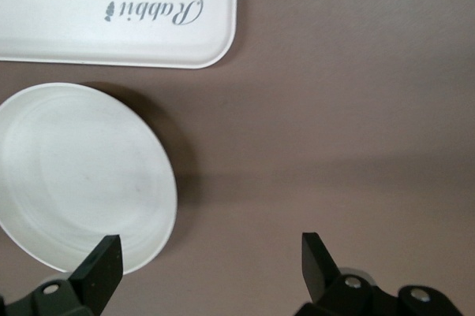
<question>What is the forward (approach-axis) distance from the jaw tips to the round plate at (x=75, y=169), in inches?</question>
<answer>6 in</answer>
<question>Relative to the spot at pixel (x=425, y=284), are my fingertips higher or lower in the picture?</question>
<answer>higher</answer>
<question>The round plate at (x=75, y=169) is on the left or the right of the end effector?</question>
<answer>left</answer>
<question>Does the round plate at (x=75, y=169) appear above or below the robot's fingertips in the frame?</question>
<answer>above</answer>
